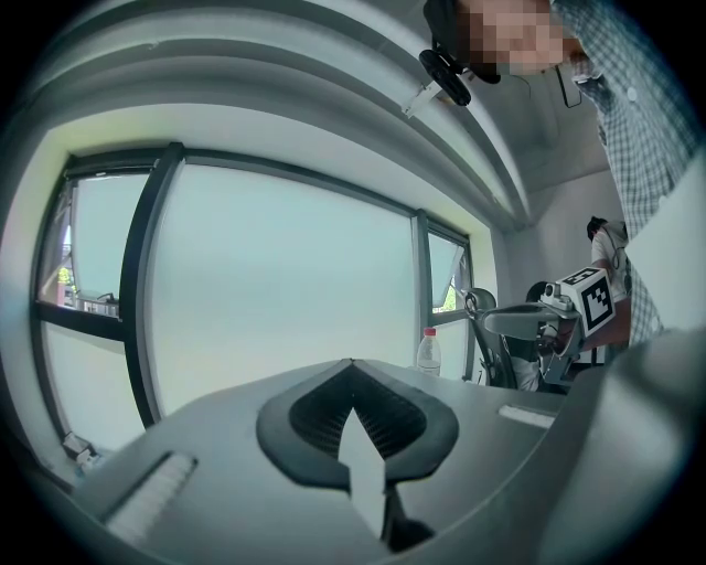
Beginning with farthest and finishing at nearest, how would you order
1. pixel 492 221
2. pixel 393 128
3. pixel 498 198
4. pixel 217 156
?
pixel 492 221, pixel 498 198, pixel 393 128, pixel 217 156

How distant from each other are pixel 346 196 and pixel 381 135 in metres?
0.429

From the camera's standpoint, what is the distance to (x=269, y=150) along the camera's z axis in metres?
0.652

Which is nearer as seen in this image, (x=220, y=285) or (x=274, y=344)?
(x=220, y=285)

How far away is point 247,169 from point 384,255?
991 millimetres

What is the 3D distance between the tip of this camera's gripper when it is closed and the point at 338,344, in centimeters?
87.8

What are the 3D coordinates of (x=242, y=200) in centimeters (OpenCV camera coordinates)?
(-56.6, -41.2, 71.0)

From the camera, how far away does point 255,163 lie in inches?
26.91

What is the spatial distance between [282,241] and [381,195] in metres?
0.739

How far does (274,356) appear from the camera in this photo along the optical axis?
2.442 ft

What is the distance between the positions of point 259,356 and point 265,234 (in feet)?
2.000

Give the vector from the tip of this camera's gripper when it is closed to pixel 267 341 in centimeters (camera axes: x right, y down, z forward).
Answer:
(-42.7, 24.4, 62.7)

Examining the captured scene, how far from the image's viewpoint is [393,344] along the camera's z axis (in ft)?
3.719

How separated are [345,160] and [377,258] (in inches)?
24.89

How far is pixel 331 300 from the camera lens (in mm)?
925

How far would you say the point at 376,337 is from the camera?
1.065 m

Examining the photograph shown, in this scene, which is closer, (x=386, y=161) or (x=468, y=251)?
(x=386, y=161)

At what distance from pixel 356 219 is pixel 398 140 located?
559 mm

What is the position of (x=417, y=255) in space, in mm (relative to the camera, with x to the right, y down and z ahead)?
(520, -206, 1286)

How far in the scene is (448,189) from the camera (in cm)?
104.6

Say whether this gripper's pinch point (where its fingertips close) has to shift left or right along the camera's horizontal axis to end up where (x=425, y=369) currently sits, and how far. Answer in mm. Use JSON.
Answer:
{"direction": "right", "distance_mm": 189}

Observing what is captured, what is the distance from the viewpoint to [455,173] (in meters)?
1.060

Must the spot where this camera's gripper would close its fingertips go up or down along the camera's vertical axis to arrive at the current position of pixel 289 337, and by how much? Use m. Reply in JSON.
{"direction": "down", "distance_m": 0.234}

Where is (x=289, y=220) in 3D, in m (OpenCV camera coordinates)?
(-0.341, -0.327, 0.833)

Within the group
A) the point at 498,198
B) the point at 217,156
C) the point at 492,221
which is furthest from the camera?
the point at 492,221

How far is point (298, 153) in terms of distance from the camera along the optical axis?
0.703 metres
